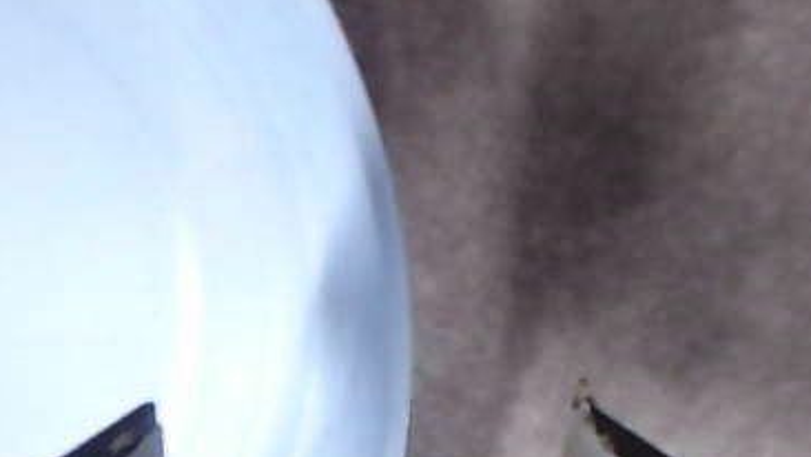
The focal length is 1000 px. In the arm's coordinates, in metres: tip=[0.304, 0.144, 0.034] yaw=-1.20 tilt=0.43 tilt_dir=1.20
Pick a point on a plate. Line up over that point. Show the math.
Plate: pixel (16, 163)
Where the gripper would land: (376, 419)
Gap right in the picture ≈ -0.067 m
Gap up in the picture ≈ 0.034 m
Picture right, in the arm's axes = (cos(yaw), sin(yaw)) = (cos(-1.20), sin(-1.20)) = (0.362, -0.932)
Picture up, in the arm's axes = (-sin(yaw), cos(yaw)) = (0.932, 0.362)
Move = gap right × picture right + gap up × picture up = -0.067 × (0.362, -0.932) + 0.034 × (0.932, 0.362) = (0.007, 0.075) m
Target = tip + move = (0.304, 0.144) + (0.007, 0.075) = (0.311, 0.219) m
Length of the move = √(0.007² + 0.075²) = 0.075 m
Lined up already (within 0.02 m)? 0.075 ≥ 0.02, so no
